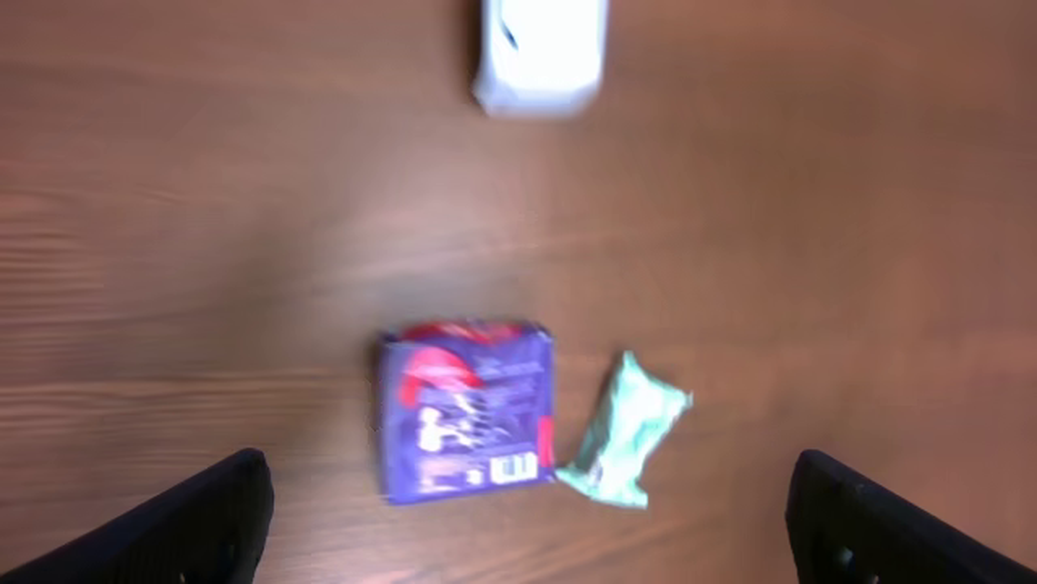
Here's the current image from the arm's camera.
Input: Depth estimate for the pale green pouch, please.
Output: approximately 462mm
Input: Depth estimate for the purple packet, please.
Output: approximately 373mm
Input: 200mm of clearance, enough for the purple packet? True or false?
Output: true
